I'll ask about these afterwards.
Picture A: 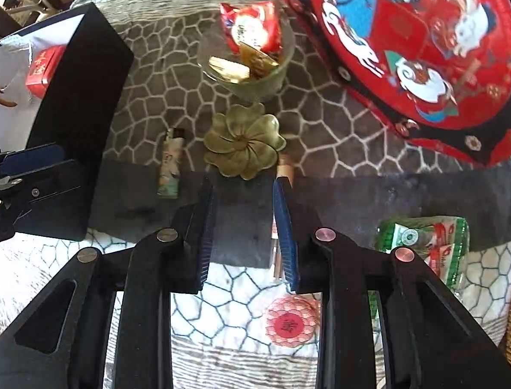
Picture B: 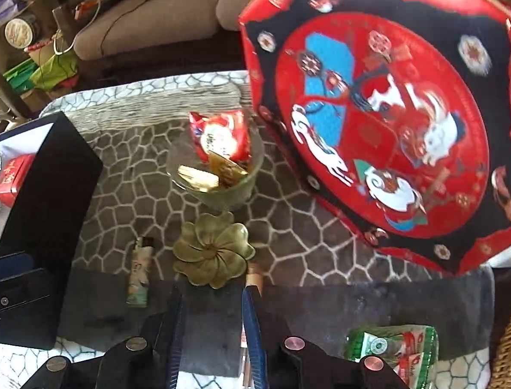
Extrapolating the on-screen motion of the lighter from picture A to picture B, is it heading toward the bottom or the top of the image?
The bottom.
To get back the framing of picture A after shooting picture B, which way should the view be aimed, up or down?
Down.
